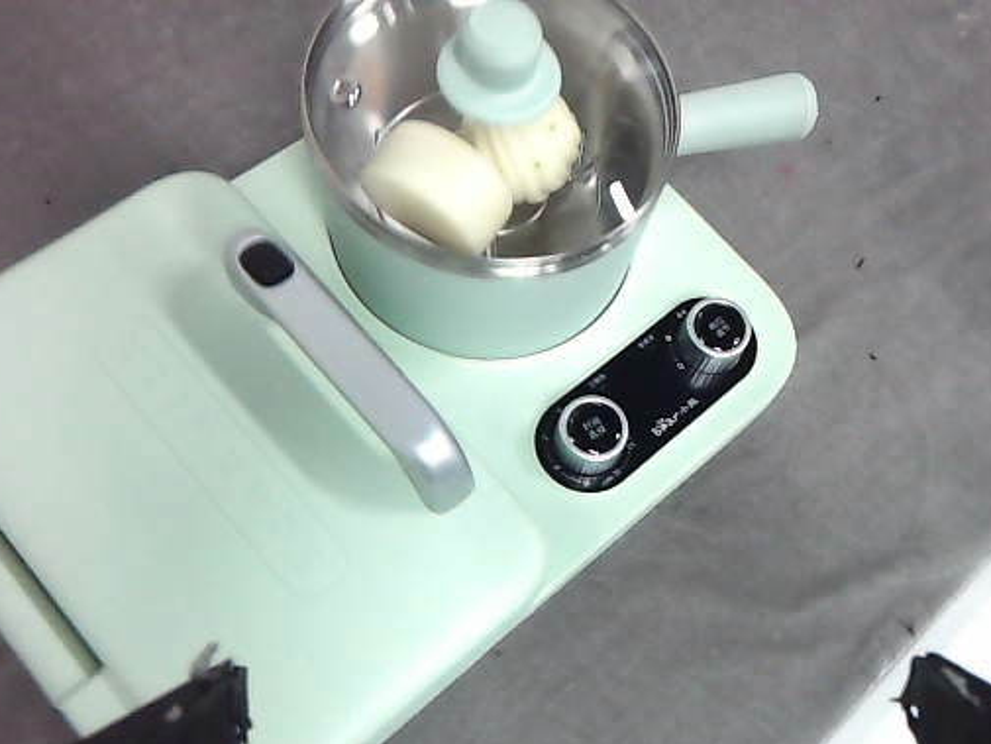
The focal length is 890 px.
The distance separating the green lid knob located at (499, 63) from the fingertips is 11 inches.
The distance separating the pleated bun located at (526, 142) from the fingertips is 12 inches.
The distance separating the smooth cream-white bun located at (440, 185) from the fingertips is 12 inches.
